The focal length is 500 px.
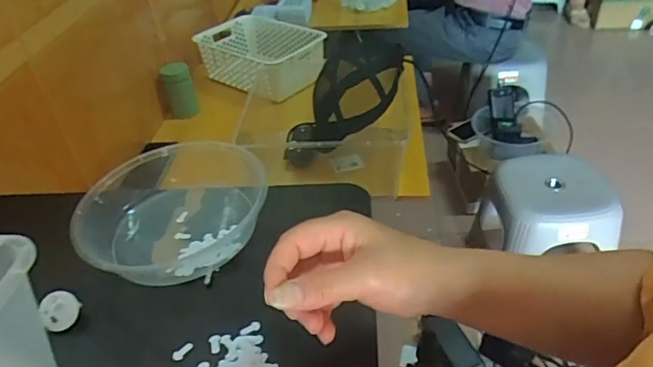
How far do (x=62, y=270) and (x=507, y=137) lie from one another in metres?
1.259

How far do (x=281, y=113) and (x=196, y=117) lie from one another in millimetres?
216

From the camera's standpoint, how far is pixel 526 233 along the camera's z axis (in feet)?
3.759

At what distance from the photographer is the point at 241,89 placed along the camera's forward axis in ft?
4.459

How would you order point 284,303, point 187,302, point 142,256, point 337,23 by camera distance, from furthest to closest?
point 337,23 > point 142,256 > point 187,302 > point 284,303

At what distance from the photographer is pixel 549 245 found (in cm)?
115.5

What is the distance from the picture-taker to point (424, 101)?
1.811m

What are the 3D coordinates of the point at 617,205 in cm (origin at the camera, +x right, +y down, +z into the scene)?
(69.1, 5.1, 118.9)

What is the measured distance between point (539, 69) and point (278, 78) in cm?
104.8

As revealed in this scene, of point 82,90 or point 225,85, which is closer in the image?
point 82,90

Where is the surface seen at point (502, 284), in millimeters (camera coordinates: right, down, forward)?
(124, 71, 353)

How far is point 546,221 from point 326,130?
0.577 m

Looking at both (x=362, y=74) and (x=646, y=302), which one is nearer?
(x=646, y=302)

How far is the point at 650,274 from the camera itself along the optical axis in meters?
0.375

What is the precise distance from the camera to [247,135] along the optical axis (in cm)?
120.5

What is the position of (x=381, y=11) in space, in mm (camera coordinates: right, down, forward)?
(179, -561, 1639)

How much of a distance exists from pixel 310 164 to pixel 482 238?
0.753 meters

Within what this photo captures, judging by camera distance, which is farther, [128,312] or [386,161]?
[386,161]

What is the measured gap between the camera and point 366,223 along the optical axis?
1.122 ft

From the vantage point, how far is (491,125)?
1.555 meters

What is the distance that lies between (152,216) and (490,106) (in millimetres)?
1235

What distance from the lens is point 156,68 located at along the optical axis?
1.329 metres

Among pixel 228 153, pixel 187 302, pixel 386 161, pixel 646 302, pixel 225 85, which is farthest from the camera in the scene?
pixel 225 85
